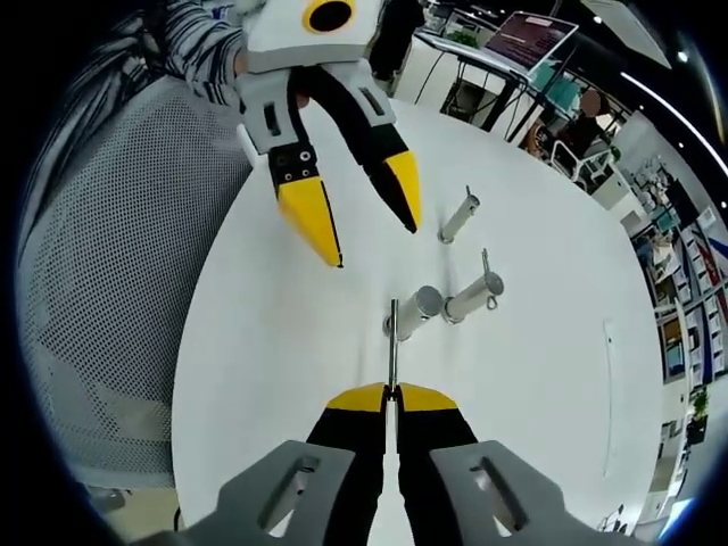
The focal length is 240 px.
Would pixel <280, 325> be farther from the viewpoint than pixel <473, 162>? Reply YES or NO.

NO

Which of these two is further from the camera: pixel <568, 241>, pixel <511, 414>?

pixel <568, 241>

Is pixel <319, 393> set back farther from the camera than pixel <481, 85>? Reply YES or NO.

NO

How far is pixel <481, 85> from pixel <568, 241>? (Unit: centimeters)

170.2

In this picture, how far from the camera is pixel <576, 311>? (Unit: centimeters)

26.4

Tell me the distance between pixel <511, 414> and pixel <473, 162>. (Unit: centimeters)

37.3

